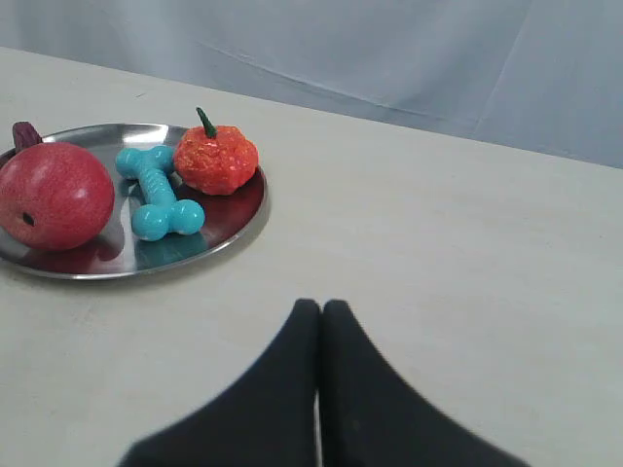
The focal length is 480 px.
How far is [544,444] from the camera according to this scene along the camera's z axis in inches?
11.70

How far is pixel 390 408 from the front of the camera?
0.07 m

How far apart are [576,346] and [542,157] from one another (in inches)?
13.43

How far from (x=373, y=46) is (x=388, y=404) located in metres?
0.84

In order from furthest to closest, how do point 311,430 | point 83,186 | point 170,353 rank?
point 83,186
point 170,353
point 311,430

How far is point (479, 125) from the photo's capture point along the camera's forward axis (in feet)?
2.87

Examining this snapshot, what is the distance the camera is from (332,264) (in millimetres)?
415

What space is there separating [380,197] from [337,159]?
88mm

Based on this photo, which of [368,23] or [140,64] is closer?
[368,23]

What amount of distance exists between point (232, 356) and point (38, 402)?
0.12m

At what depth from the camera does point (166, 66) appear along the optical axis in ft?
3.04

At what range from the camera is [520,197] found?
0.55 metres

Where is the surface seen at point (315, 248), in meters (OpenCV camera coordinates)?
(0.005, 0.031, 0.431)

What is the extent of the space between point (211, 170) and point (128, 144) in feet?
0.48

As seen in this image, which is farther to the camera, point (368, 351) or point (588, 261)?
point (588, 261)

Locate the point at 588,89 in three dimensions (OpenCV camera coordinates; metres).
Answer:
(0.457, -0.204, 0.797)

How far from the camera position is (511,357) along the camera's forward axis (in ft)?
1.15

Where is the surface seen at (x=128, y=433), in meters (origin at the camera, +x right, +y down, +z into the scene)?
(-0.103, 0.125, 0.275)

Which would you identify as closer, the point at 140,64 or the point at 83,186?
the point at 83,186

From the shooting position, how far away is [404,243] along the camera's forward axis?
45.0 cm

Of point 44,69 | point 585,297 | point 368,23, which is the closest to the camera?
point 585,297

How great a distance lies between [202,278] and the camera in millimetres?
385

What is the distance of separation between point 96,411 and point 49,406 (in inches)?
1.09
